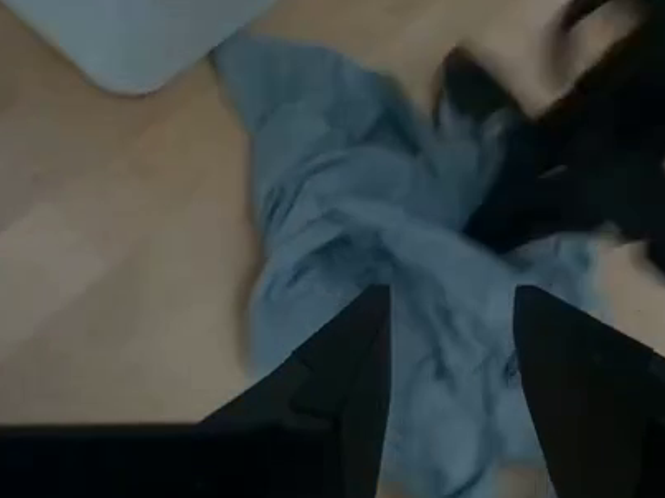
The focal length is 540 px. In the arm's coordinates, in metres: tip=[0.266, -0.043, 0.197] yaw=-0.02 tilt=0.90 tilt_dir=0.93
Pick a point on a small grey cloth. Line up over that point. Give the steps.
Small grey cloth: at (372, 178)
Where the gripper would land: (186, 365)
Gap right in the picture ≈ 0.084 m
Gap up in the picture ≈ 0.110 m
Picture right, in the arm's axes = (cos(yaw), sin(yaw)) = (cos(-0.02), sin(-0.02)) = (1.000, -0.020)
Picture up, in the arm's axes = (-sin(yaw), cos(yaw)) = (0.020, 1.000)
Move = gap right × picture right + gap up × picture up = 0.084 × (1.000, -0.020) + 0.110 × (0.020, 1.000) = (0.086, 0.108) m
New position = tip + move = (0.266, -0.043) + (0.086, 0.108) = (0.352, 0.065) m
Length of the move = √(0.086² + 0.108²) = 0.138 m
Already lined up (within 0.02 m)? 0.138 ≥ 0.02, so no
